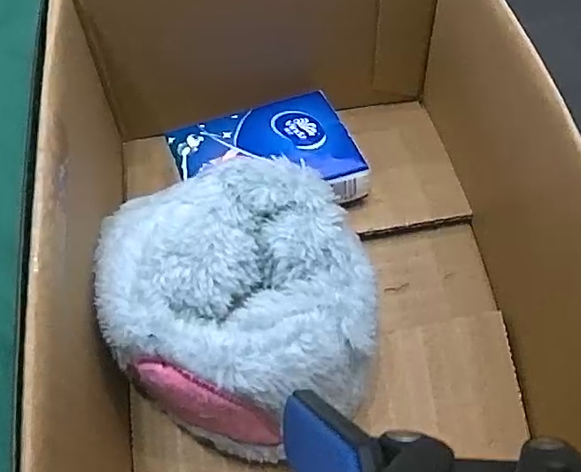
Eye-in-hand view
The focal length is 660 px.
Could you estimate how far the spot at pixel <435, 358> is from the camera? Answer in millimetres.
Maybe 230 millimetres.
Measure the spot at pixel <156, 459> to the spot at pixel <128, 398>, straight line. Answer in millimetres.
Around 24 millimetres, point to point.
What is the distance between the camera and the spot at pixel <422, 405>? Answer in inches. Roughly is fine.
The depth is 9 inches.
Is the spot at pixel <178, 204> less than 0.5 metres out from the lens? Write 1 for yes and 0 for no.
1
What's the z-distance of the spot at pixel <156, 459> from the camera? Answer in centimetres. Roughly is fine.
About 21 centimetres from the camera.
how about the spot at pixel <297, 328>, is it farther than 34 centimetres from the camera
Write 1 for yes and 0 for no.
0
